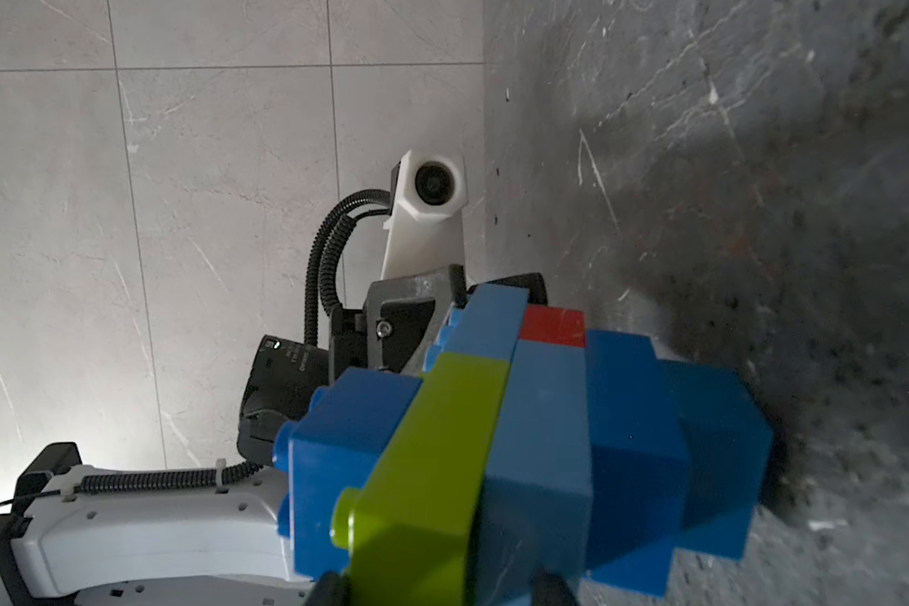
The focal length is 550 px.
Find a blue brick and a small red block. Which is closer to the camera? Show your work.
Blue brick: pixel (534, 518), depth ≈ 8.8 cm
Small red block: pixel (551, 325), depth ≈ 15.1 cm
Depths: 8.8 < 15.1
Answer: blue brick
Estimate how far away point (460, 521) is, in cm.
8.1
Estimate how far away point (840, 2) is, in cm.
10.5
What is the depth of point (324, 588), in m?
0.087
